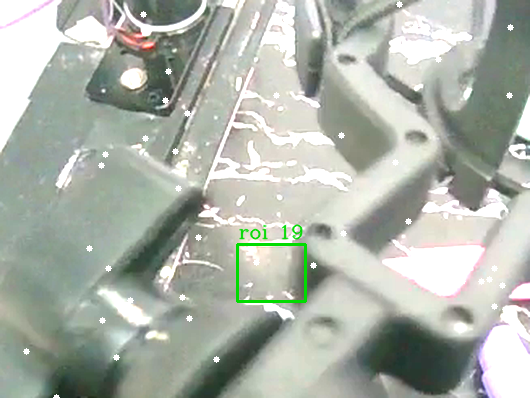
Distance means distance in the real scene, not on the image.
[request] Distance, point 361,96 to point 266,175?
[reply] 309mm
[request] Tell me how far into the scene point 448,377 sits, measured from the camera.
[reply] 99mm
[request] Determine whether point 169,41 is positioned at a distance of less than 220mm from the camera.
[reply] no
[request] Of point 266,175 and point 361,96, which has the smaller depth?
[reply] point 361,96
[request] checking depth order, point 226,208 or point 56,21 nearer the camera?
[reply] point 226,208
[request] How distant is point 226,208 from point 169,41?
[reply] 166mm
